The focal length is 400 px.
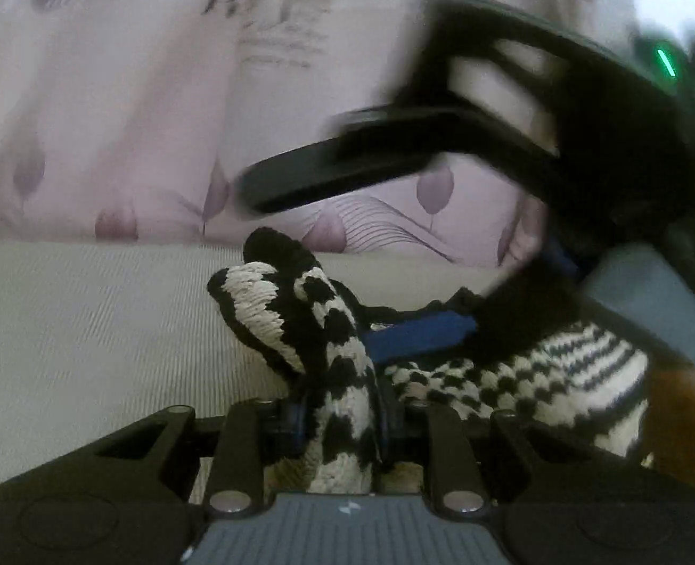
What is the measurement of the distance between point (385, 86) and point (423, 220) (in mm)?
183

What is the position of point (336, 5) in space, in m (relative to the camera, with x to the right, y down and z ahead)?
(-0.011, -0.292, 0.343)

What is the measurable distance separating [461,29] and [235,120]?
0.363 meters

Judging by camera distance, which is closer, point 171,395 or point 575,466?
point 575,466

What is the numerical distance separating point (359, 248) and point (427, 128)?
421mm

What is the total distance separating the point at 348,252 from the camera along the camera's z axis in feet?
1.637

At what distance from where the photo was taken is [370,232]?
49.9 centimetres

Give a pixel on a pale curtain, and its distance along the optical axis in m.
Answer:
(114, 123), 0.362 m

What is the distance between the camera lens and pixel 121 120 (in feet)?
1.192

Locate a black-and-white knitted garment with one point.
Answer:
(487, 384)

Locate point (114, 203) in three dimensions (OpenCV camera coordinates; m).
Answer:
(-0.274, -0.095, 0.402)

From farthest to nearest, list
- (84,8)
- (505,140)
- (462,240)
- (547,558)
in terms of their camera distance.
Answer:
(462,240)
(84,8)
(505,140)
(547,558)

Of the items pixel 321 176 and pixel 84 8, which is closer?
pixel 321 176

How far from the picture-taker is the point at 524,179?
0.305 ft

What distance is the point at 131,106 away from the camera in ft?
1.179

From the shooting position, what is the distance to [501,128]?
3.34 inches

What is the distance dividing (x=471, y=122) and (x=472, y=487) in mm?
76

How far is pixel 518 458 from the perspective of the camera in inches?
2.75

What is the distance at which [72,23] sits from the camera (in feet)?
0.947
